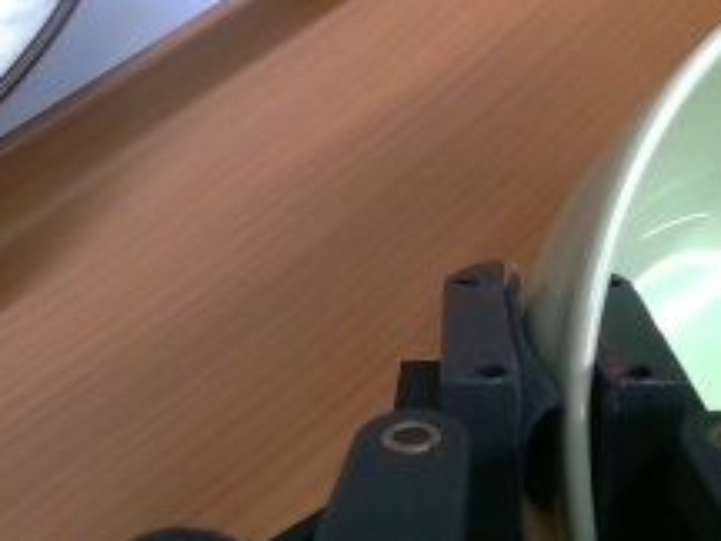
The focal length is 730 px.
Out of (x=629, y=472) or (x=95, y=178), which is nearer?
(x=629, y=472)

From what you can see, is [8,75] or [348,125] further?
[348,125]

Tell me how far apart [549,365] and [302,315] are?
6.2 centimetres

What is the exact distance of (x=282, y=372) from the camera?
135 millimetres

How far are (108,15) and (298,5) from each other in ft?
0.113

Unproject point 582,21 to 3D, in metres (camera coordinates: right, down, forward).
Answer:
(0.050, -0.056, 0.159)

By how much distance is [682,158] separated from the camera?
141 mm

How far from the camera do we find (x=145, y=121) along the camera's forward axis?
0.446 ft

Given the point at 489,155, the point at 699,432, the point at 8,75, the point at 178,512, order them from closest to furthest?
the point at 699,432 < the point at 8,75 < the point at 178,512 < the point at 489,155

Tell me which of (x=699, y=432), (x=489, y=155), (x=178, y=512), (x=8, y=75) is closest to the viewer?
(x=699, y=432)

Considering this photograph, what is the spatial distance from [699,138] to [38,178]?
120mm

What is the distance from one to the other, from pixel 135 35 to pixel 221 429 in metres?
0.074

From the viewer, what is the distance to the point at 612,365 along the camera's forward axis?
0.077 m

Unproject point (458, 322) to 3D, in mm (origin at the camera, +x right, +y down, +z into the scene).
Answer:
(12, 6, 90)

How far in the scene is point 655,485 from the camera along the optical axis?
0.244ft

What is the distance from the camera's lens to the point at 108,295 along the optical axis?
0.432 feet

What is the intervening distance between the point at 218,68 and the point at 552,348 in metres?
0.086

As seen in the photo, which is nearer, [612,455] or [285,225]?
[612,455]

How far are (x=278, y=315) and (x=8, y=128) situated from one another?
0.055 meters

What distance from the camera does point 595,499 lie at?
0.250 ft

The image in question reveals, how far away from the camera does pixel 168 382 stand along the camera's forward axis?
131 millimetres

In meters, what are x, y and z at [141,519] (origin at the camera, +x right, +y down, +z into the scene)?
(-0.036, 0.042, 0.126)

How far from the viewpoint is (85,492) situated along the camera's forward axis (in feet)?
0.413
